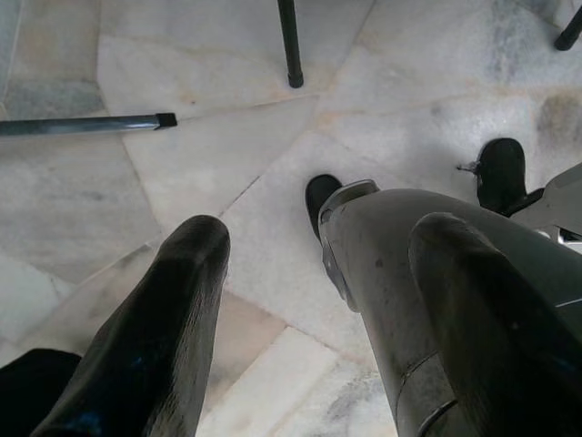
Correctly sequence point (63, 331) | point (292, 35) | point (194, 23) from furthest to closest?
point (63, 331) > point (194, 23) > point (292, 35)

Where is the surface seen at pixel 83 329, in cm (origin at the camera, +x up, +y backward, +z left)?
(-19.6, -64.1, 37.3)

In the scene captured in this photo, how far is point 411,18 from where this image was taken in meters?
0.552

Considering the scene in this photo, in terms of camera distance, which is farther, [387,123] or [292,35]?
[387,123]

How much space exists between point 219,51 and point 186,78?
0.067m

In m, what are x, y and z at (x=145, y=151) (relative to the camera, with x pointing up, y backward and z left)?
(0.111, -0.593, 0.241)

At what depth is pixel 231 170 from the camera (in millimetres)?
591

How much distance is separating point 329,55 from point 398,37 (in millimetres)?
110

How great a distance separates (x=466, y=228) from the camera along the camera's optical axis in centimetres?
9.1

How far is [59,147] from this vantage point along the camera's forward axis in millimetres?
597

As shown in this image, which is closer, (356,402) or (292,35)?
(292,35)

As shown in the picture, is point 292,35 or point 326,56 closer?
point 292,35

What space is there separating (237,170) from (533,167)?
47.8 cm

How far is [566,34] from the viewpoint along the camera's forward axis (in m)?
0.527

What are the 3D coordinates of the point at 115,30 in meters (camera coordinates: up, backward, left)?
(0.295, -0.558, 0.274)

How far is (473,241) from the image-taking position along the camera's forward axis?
83 millimetres

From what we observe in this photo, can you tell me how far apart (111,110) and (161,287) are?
0.617 metres

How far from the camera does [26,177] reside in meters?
0.605

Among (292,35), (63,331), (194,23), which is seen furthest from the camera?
(63,331)

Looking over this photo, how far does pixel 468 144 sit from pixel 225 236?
57.8 centimetres

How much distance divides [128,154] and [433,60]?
51.1 cm

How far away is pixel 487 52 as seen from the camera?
0.556 m

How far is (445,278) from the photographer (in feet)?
0.269
